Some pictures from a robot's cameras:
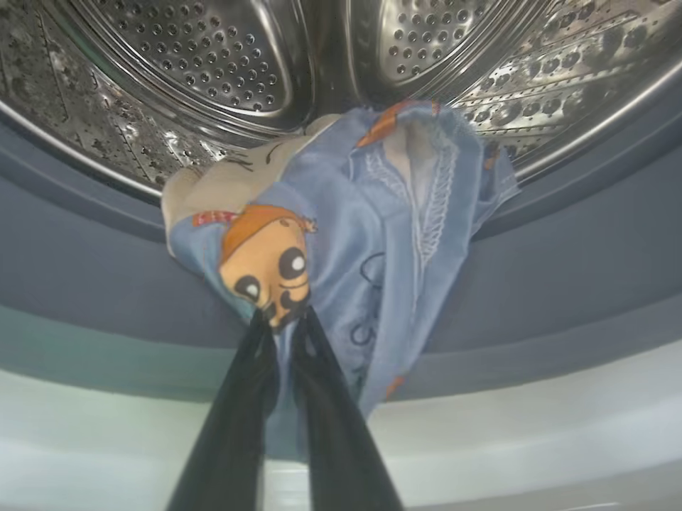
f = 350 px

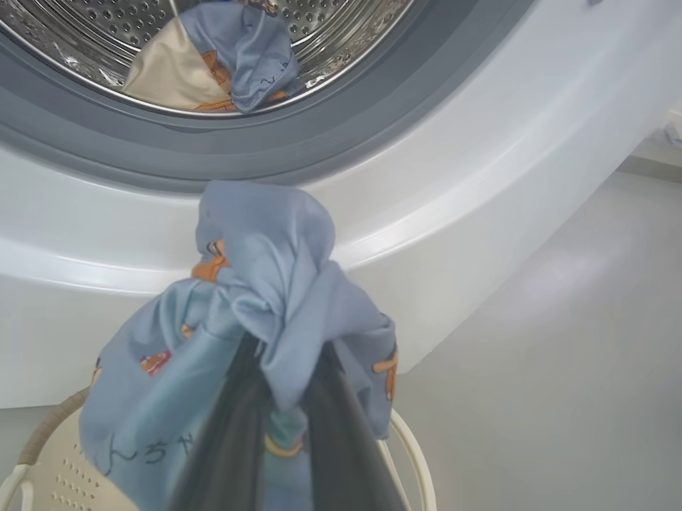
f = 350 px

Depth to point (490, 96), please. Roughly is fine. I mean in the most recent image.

The depth is 22 cm.

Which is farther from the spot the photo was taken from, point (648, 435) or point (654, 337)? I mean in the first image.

Point (648, 435) is deeper.

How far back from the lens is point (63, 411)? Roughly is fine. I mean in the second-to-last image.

Close to 11 cm.

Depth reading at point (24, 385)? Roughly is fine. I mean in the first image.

Maybe 9 cm.

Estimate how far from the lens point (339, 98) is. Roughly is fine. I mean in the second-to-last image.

Looks like 41 cm.

